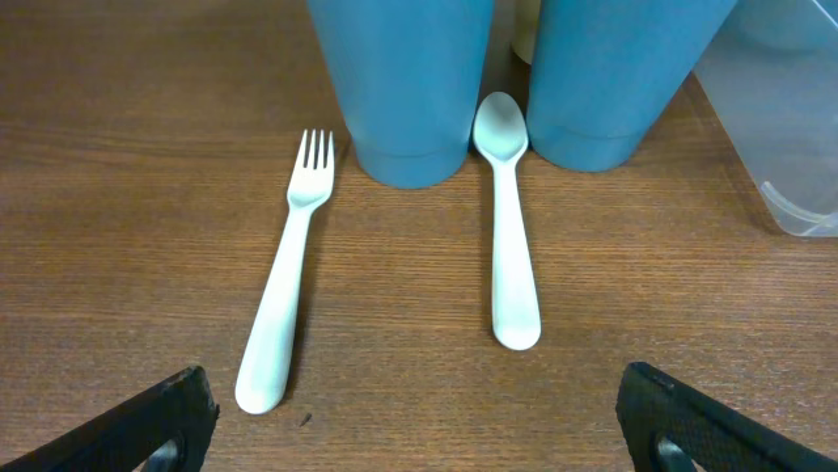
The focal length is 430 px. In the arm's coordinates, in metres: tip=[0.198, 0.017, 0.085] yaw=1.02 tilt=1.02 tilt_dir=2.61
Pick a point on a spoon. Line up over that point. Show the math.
Spoon: pixel (502, 142)
Where the gripper would land: (426, 442)
Offset right in the picture ≈ 0.047 m
Offset up in the picture ≈ 0.161 m
Picture right, in the arm's axes = (cos(yaw), sin(yaw)) = (cos(1.02), sin(1.02)) = (0.523, 0.852)
Picture up, in the arm's axes = (-sin(yaw), cos(yaw)) = (-0.852, 0.523)
Move = offset right * picture right + offset up * picture up = 0.047 * (0.523, 0.852) + 0.161 * (-0.852, 0.523) = (-0.113, 0.124) m
New position = tip + move = (0.198, 0.017) + (-0.113, 0.124) = (0.085, 0.141) m
Distance to move = sqrt((-0.113)^2 + 0.124^2) = 0.168 m
Already lined up (within 0.02 m)? 0.168 >= 0.02, so no
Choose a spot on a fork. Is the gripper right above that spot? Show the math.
Fork: pixel (263, 371)
Where the gripper would land: (426, 442)
Offset right in the picture ≈ -0.071 m
Offset up in the picture ≈ 0.027 m
Picture right, in the arm's axes = (cos(yaw), sin(yaw)) = (cos(1.02), sin(1.02)) = (0.523, 0.852)
Picture up, in the arm's axes = (-sin(yaw), cos(yaw)) = (-0.852, 0.523)
Move = offset right * picture right + offset up * picture up = -0.071 * (0.523, 0.852) + 0.027 * (-0.852, 0.523) = (-0.060, -0.046) m
New position = tip + move = (0.198, 0.017) + (-0.060, -0.046) = (0.138, -0.029) m
Distance to move = sqrt((-0.060)^2 + (-0.046)^2) = 0.076 m
Lined up (within 0.02 m)? 0.076 >= 0.02, so no
